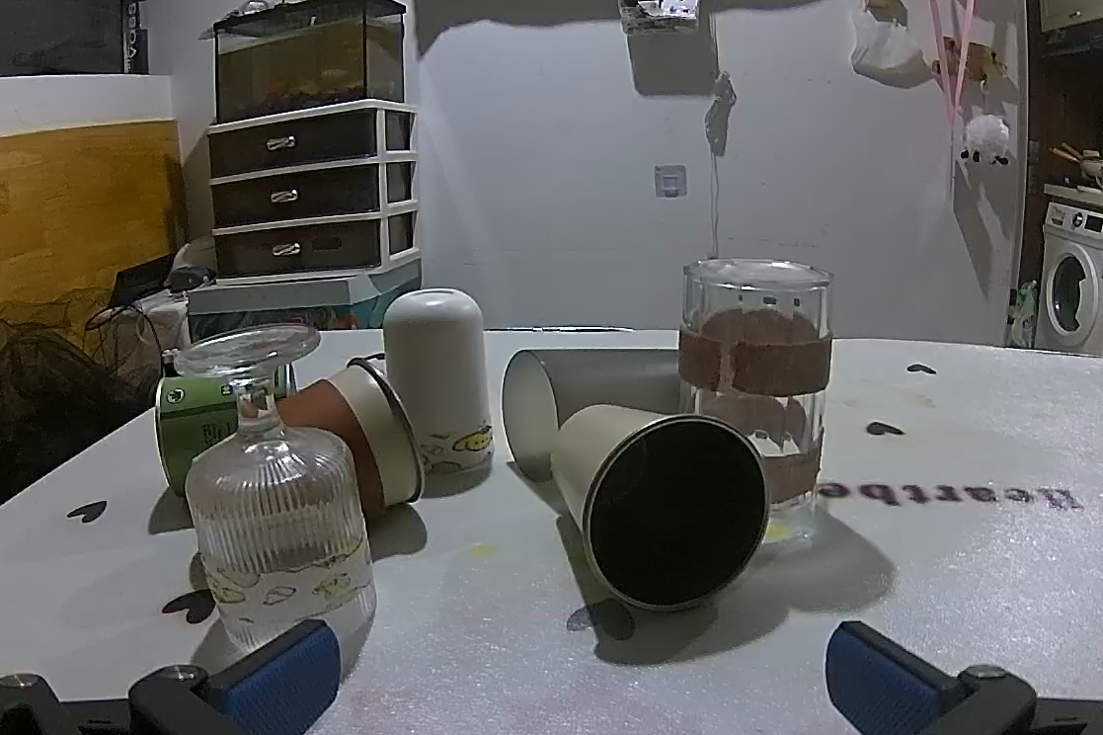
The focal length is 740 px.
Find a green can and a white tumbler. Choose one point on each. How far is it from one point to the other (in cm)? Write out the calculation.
Green can: pixel (197, 414), depth: about 37.5 cm
White tumbler: pixel (433, 334), depth: about 41.6 cm
Offset across the image: about 13.9 cm
Depth offset = 41.6 - 37.5 = 4.1 cm
Total distance = sqrt(offset across the image^2 + depth offset^2) = sqrt(13.9^2 + 4.1^2) = 14.5 cm
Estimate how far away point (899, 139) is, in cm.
113.3
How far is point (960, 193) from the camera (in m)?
1.149
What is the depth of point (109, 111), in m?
1.078
